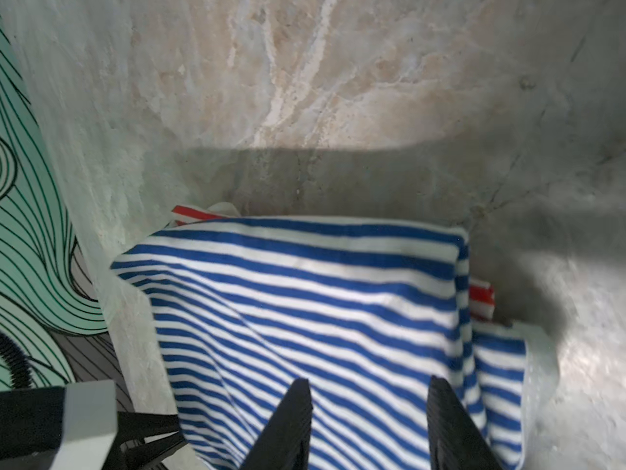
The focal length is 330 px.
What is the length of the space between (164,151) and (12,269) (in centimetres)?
42.1

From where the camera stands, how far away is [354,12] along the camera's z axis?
0.398 feet

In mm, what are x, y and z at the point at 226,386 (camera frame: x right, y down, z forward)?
(-53, 90, 230)

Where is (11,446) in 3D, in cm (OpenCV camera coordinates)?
(-12.0, 7.9, 16.3)

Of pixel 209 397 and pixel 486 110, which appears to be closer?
pixel 486 110

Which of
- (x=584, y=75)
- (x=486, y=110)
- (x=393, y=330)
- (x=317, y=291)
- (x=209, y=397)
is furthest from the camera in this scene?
(x=209, y=397)

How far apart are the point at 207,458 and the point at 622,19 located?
0.328 meters

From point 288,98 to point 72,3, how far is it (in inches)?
10.58

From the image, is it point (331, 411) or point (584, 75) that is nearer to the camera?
point (584, 75)

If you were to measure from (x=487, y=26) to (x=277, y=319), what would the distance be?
0.476 feet

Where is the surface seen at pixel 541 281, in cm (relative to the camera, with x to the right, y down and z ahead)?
(7.8, 1.5, 10.3)

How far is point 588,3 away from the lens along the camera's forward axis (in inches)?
2.84

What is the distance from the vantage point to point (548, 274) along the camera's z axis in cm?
10.0

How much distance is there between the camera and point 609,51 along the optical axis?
0.072m

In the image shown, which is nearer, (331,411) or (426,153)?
(426,153)

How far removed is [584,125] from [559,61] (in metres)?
0.019

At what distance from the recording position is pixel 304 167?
167mm

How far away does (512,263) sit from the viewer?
0.353 ft

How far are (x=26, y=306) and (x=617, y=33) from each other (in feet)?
2.304

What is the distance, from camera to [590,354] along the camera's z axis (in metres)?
0.099

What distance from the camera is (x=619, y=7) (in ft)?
0.224

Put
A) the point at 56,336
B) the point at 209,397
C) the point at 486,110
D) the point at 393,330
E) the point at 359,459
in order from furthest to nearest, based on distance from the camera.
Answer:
the point at 56,336
the point at 209,397
the point at 359,459
the point at 393,330
the point at 486,110

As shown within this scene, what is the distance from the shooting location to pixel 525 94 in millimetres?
89
